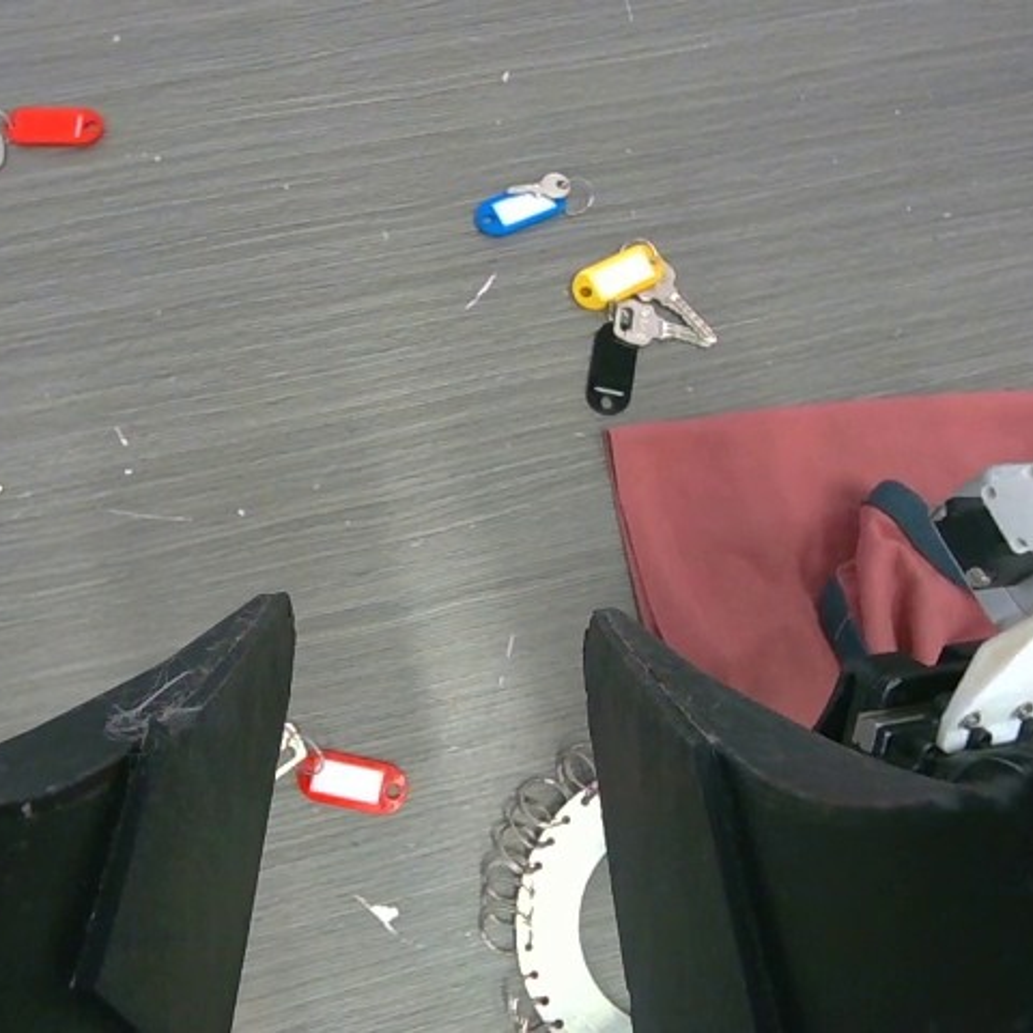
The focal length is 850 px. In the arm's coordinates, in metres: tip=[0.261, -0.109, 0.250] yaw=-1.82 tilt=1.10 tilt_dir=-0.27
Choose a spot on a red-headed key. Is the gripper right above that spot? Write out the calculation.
Red-headed key: at (358, 784)
Spot straight below the gripper: (408, 672)
Gap right in the picture ≈ -0.021 m
Gap up in the picture ≈ -0.049 m
Picture right, in the arm's axes = (cos(yaw), sin(yaw)) = (cos(-1.82), sin(-1.82)) = (-0.247, -0.969)
Picture up, in the arm's axes = (-sin(yaw), cos(yaw)) = (0.969, -0.247)
Move = gap right × picture right + gap up × picture up = -0.021 × (-0.247, -0.969) + (-0.049) × (0.969, -0.247) = (-0.042, 0.032) m
New position = tip + move = (0.261, -0.109) + (-0.042, 0.032) = (0.219, -0.077) m
Distance to move = √((-0.042)² + 0.032²) = 0.053 m
Lined up (within 0.02 m)? 0.053 ≥ 0.02, so no
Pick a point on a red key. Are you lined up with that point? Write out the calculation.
Red key: at (33, 128)
Spot straight below the gripper: (408, 672)
Gap right in the picture ≈ -0.192 m
Gap up in the picture ≈ 0.262 m
Picture right, in the arm's axes = (cos(yaw), sin(yaw)) = (cos(-1.82), sin(-1.82)) = (-0.247, -0.969)
Picture up, in the arm's axes = (-sin(yaw), cos(yaw)) = (0.969, -0.247)
Move = gap right × picture right + gap up × picture up = -0.192 × (-0.247, -0.969) + 0.262 × (0.969, -0.247) = (0.301, 0.121) m
New position = tip + move = (0.261, -0.109) + (0.301, 0.121) = (0.562, 0.012) m
Distance to move = √(0.301² + 0.121²) = 0.324 m
Lined up (within 0.02 m)? 0.324 ≥ 0.02, so no
